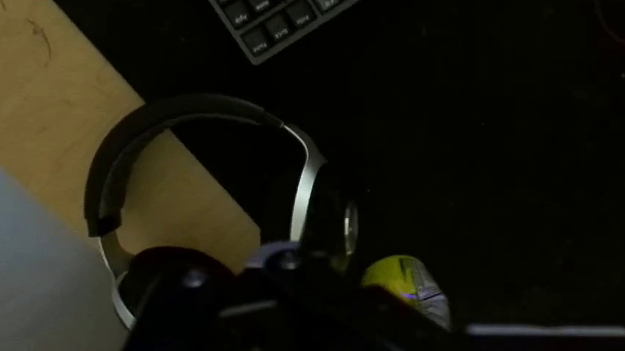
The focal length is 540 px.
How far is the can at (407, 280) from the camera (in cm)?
50.2
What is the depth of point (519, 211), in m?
0.51
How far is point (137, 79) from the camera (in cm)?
43.3
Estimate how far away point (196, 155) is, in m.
0.45
